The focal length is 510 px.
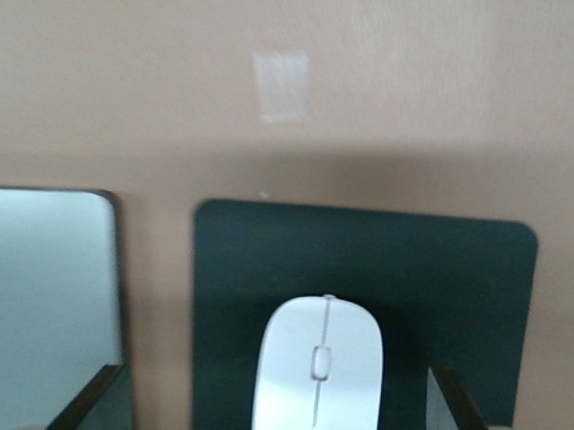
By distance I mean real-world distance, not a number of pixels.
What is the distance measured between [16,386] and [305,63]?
223 mm

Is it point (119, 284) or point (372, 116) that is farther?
point (119, 284)

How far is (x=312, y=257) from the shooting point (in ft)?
0.805

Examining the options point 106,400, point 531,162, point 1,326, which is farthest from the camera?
point 1,326

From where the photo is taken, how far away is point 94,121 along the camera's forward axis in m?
0.248

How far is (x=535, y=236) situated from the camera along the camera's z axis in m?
0.228

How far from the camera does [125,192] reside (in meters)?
0.254

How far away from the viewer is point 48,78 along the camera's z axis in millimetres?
247

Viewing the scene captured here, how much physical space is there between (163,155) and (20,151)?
0.075 metres

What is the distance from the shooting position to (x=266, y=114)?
9.24 inches

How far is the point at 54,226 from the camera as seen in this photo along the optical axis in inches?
9.93

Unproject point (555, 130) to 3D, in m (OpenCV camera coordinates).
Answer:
(0.120, -0.038, 0.217)

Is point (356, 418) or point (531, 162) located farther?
point (356, 418)

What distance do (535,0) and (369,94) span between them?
0.081 meters

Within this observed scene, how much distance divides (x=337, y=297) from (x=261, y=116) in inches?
3.71

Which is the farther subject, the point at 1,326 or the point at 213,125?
the point at 1,326

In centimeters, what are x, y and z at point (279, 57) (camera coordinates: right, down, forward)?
(-0.3, -7.2, 22.8)

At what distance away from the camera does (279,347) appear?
248mm

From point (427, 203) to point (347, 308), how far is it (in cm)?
6.2

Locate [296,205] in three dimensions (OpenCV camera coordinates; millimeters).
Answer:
(5, -5, 241)

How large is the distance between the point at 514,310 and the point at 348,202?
9.4 centimetres

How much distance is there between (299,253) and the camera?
246mm

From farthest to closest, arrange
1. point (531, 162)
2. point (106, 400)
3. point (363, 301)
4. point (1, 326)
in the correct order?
point (1, 326) → point (363, 301) → point (531, 162) → point (106, 400)
